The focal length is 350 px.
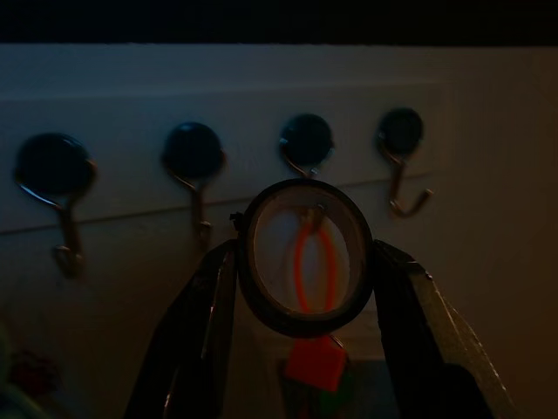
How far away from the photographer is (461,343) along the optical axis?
0.067 metres

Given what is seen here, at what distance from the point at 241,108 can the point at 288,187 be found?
0.046 metres

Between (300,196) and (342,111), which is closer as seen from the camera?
(300,196)

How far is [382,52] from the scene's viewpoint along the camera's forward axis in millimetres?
158

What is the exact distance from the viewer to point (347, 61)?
0.153 meters

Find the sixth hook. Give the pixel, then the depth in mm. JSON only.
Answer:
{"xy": [305, 144], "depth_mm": 150}

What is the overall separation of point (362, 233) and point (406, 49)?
10.6cm

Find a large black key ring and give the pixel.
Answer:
(302,324)

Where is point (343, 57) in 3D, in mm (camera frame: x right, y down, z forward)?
(29, -69, 153)

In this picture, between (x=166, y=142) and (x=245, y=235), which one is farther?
(x=166, y=142)

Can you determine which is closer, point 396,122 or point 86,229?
point 86,229

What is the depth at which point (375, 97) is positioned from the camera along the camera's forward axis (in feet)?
0.521

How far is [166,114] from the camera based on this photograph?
0.132m

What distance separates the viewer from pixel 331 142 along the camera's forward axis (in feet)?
0.506

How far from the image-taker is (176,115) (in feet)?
0.436

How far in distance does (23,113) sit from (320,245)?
0.127 meters

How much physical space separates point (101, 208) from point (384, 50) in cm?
14.0

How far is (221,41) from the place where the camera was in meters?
0.136

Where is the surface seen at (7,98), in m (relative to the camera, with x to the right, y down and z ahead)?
(-0.092, -0.039, 0.115)
